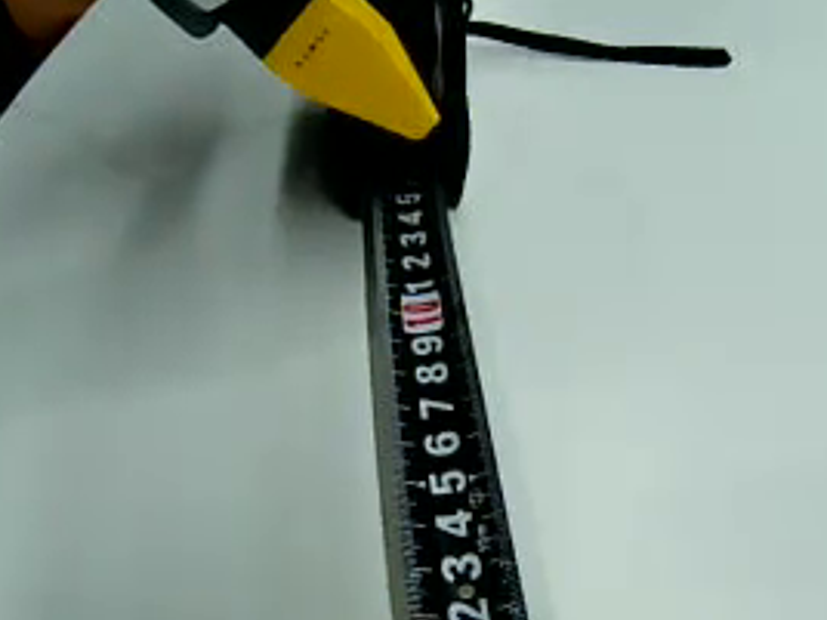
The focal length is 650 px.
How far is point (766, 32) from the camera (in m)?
0.33
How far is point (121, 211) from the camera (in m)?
0.22
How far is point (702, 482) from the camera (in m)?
0.16
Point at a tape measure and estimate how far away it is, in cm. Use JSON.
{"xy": [448, 525], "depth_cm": 12.9}
